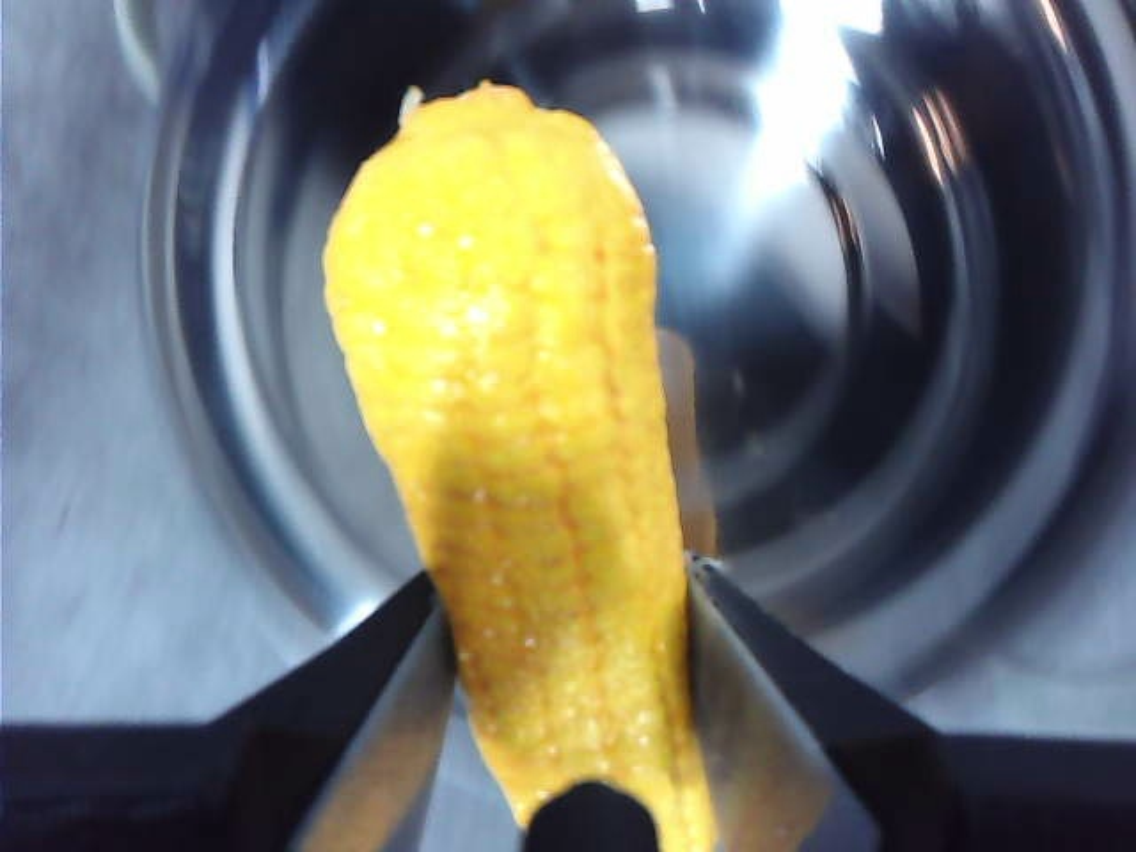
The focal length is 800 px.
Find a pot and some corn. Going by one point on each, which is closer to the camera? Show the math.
Pot: at (852, 355), depth: about 26.7 cm
Corn: at (524, 533), depth: about 10.6 cm
Compare the depths: 10.6 < 26.7
Answer: corn
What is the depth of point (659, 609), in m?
0.114
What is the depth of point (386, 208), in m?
0.096
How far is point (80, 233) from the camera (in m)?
0.342
